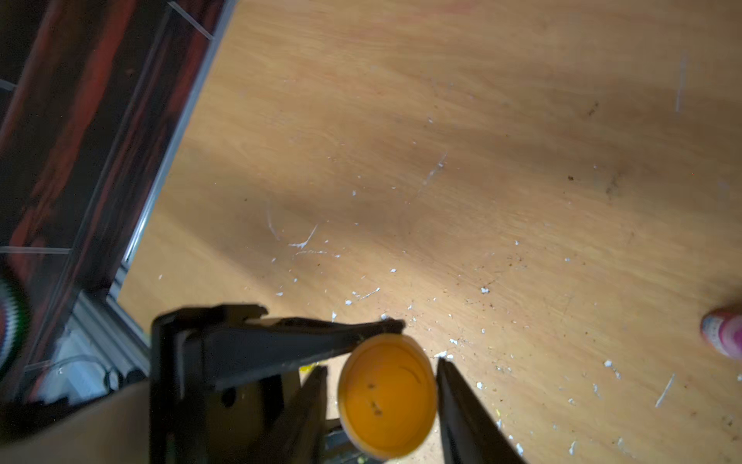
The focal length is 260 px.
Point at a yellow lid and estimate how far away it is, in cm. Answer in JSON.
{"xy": [387, 395], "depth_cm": 8.2}
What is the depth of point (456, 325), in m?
0.28
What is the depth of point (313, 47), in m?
0.39
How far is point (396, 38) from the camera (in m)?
0.34
